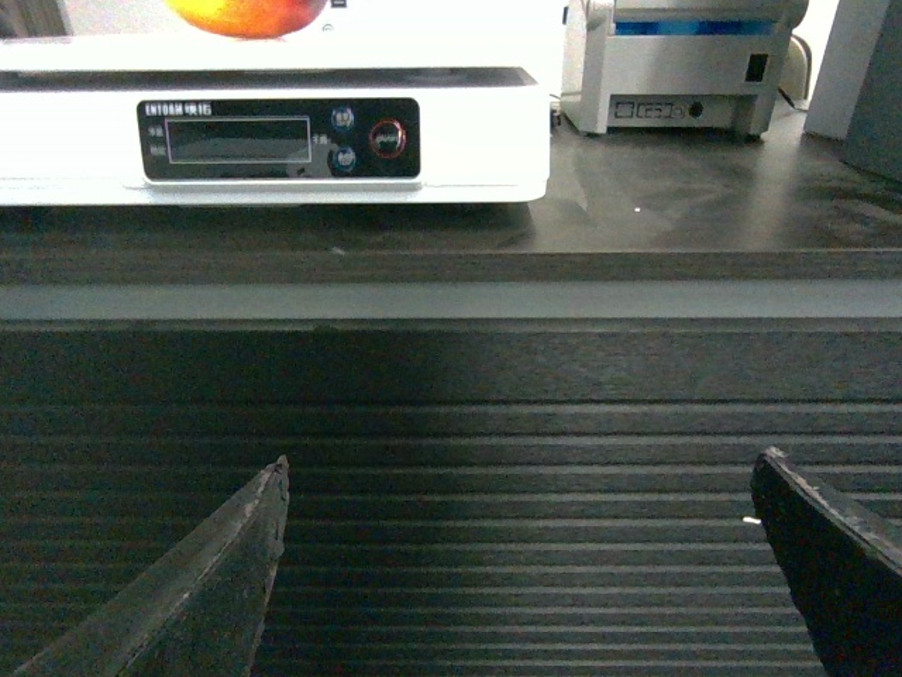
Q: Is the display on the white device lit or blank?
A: The display on the white device is blank.
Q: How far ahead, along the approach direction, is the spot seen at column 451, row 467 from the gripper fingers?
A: Estimated 16.7 centimeters.
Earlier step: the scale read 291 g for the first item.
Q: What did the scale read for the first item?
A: 291 g
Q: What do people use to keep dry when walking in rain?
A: An umbrella or raincoat
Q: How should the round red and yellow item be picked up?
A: Gently, gripping around its sides.
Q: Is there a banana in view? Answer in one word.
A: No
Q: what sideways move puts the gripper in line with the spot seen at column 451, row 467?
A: 1.8 centimeters left or so.
